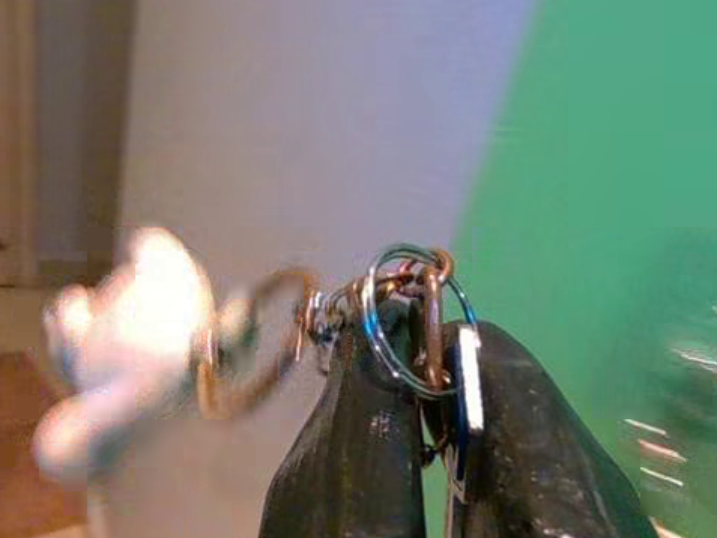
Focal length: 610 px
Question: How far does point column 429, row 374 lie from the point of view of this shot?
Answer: 8.1 centimeters

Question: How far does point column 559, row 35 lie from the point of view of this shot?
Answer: 16.8 centimeters

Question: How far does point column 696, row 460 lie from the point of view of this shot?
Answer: 12.6 centimeters

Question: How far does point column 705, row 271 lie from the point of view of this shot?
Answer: 12.8 centimeters

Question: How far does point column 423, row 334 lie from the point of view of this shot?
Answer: 8.7 centimeters

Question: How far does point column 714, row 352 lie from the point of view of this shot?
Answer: 12.5 centimeters

